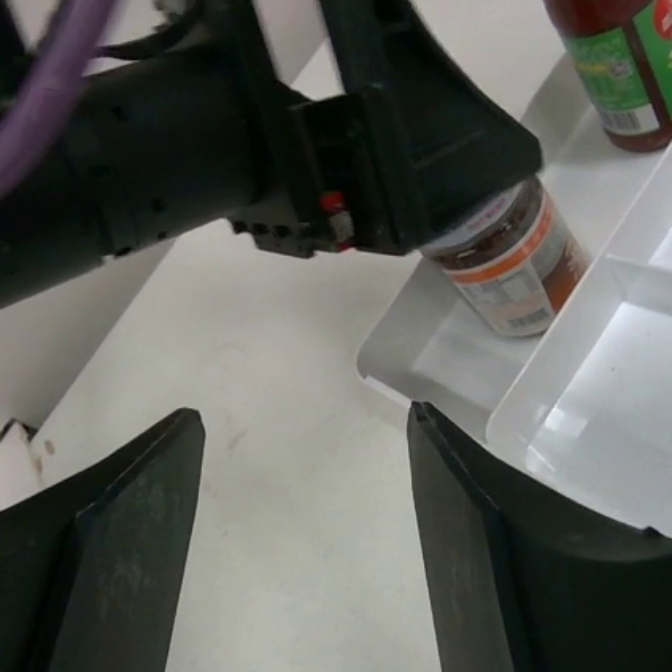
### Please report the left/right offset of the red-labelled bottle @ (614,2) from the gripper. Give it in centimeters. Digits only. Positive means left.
-12.9

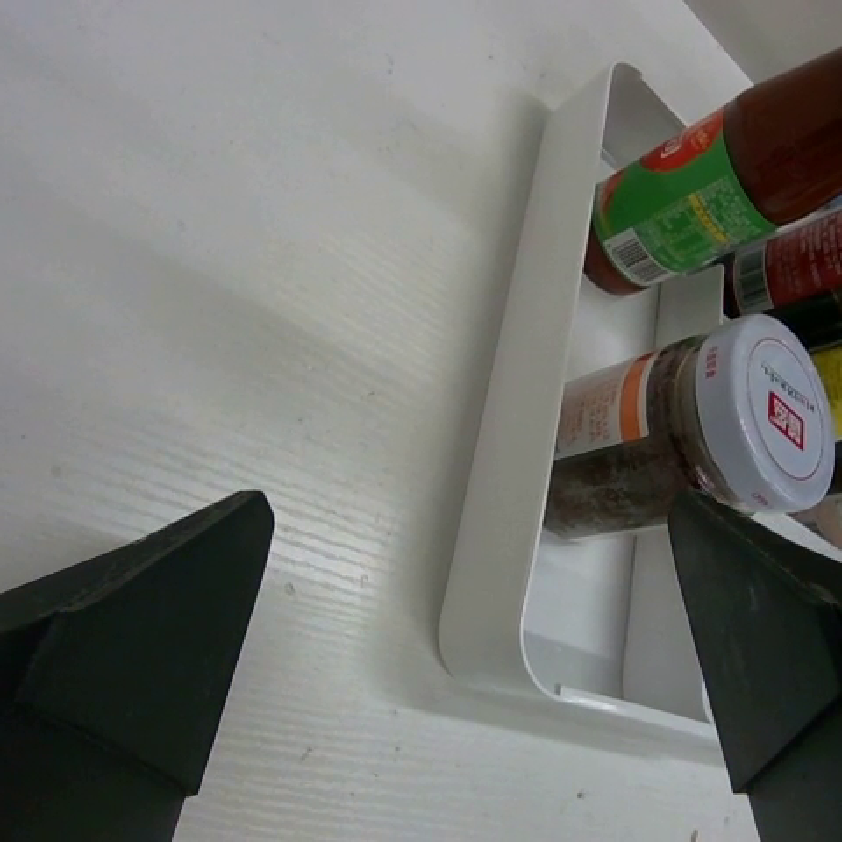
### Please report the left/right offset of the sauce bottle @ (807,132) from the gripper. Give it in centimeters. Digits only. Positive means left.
-11.5

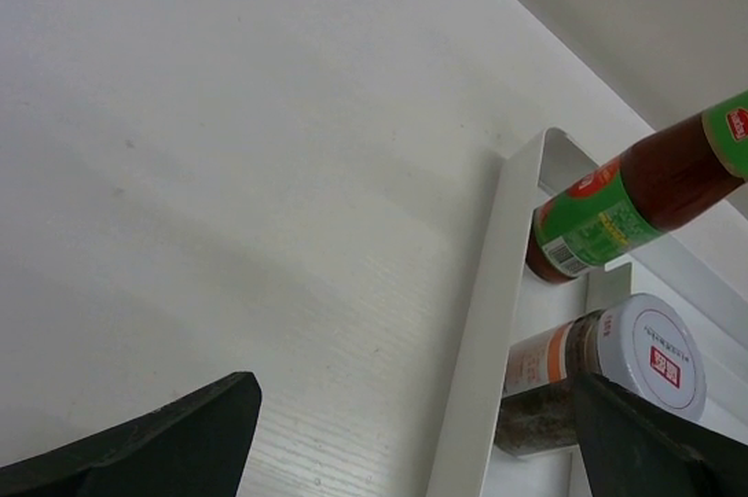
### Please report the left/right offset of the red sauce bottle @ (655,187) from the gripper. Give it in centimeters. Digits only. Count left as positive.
-12.0

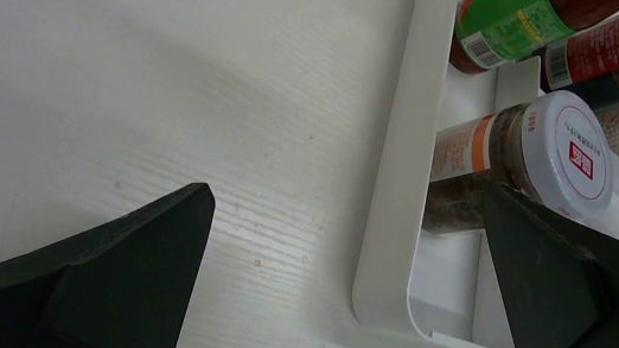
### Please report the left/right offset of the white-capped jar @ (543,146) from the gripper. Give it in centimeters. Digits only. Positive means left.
-8.4

